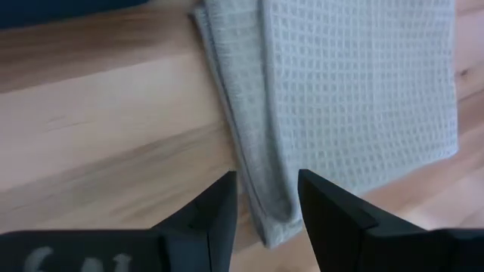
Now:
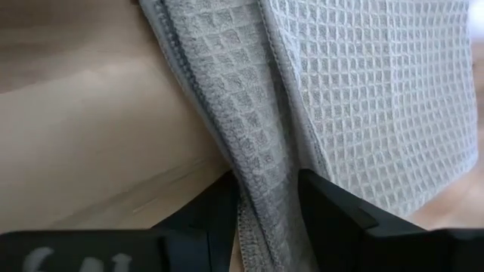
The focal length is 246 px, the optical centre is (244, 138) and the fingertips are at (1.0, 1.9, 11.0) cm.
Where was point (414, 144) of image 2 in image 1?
[392, 132]
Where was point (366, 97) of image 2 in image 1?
[350, 91]
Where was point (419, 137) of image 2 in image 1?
[397, 127]
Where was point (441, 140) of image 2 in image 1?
[417, 131]
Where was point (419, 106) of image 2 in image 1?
[400, 102]
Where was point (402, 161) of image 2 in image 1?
[379, 143]
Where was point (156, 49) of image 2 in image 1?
[200, 47]
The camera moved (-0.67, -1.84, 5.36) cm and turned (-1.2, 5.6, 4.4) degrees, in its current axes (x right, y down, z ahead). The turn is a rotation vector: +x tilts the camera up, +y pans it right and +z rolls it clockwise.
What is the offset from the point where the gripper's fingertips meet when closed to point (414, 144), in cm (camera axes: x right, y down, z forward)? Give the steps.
In image 1: (392, 132)
Lens distortion: small
Corrected for the turn = (392, 132) rotated by (1.2, -5.6, -4.4) degrees = (360, 117)
Disparity in x = 360 - 414 = -54 px
Pixels from centre = 360 - 244 = 116 px
Depth = (focal length × move right - pixels from centre × move ahead) / disparity = (246 × (-0.67) - 116 × 5.36) / (-54) = (-164.82 - 621.76) / (-54) = -786.58 / (-54) = 14.6 cm
Right of the camera = (x - centre x) × depth / focal length = (414 - 244) × 14.6 / 246 = 10.1 cm
Down from the camera = (y - centre y) × depth / focal length = (144 - 138) × 14.6 / 246 = 0.4 cm
From the fingertips = (right, down, depth) - fingertips = (10.1, 0.4, 14.6) - (1.0, 1.9, 11.0) = (9.1, -1.5, 3.6) cm
Between the fingers? no
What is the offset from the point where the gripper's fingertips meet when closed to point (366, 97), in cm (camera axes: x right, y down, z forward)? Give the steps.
In image 1: (350, 91)
Lens distortion: small
Corrected for the turn = (350, 91) rotated by (1.2, -5.6, -4.4) degrees = (319, 81)
Disparity in x = 319 - 366 = -47 px
Pixels from centre = 319 - 244 = 75 px
Depth = (focal length × move right - pixels from centre × move ahead) / disparity = (246 × (-0.67) - 75 × 5.36) / (-47) = (-164.82 - 402) / (-47) = -566.82 / (-47) = 12.1 cm
Right of the camera = (x - centre x) × depth / focal length = (366 - 244) × 12.1 / 246 = 6.0 cm
Down from the camera = (y - centre y) × depth / focal length = (97 - 138) × 12.1 / 246 = -2.0 cm
From the fingertips = (right, down, depth) - fingertips = (6.0, -2.0, 12.1) - (1.0, 1.9, 11.0) = (5.0, -3.9, 1.1) cm
Between the fingers? no
